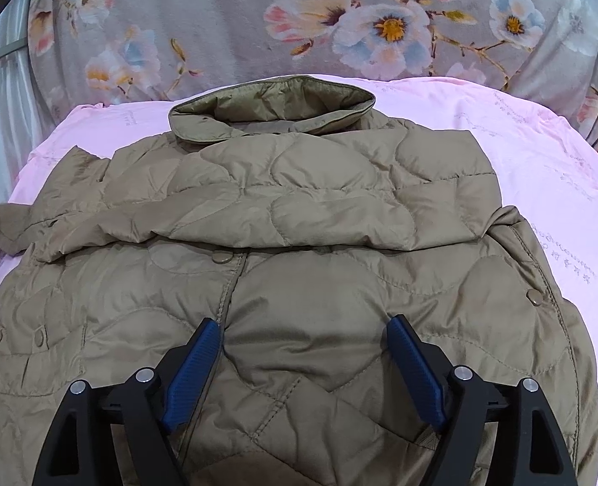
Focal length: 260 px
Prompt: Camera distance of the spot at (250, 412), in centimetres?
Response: About 8.7 cm.

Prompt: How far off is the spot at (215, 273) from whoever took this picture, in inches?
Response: Maybe 5.2 in.

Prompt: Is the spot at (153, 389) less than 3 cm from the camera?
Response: no

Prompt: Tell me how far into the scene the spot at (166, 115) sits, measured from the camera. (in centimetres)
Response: I'd say 44.5 cm.

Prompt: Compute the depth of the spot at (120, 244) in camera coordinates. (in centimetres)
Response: Around 15.4 cm.

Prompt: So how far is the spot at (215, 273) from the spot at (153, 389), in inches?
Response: Just about 3.0 in.

